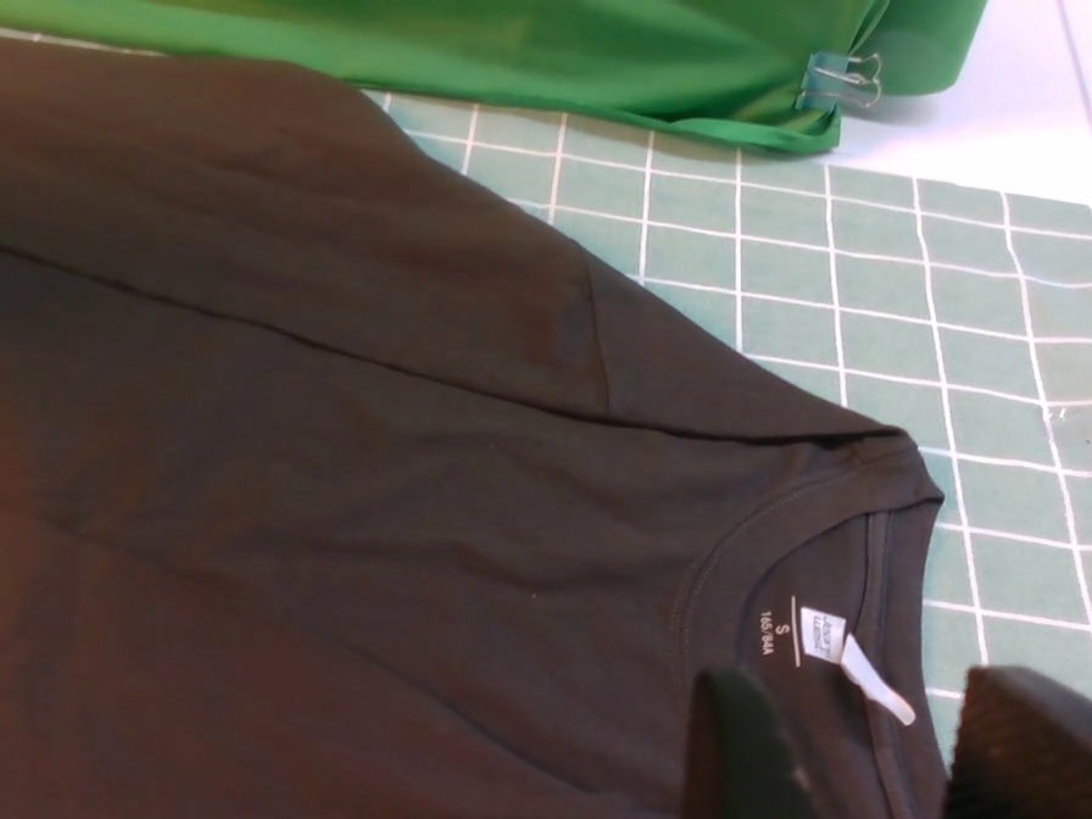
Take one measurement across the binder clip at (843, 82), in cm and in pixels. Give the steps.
Actual size ≈ 4.2 cm
Endpoints: (802, 82), (880, 82)
Size in the image = 880 - 802 = 78 px
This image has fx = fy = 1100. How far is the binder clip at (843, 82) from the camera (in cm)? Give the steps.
Distance = focal length * actual size / size in the image = 1100 * 4.2 / 78 = 59.2 cm
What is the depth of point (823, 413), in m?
0.495
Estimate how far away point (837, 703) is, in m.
0.419
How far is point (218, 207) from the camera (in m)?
0.540
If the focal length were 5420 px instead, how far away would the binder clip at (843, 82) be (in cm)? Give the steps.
Distance = focal length * actual size / size in the image = 5420 * 4.2 / 78 = 291.8 cm
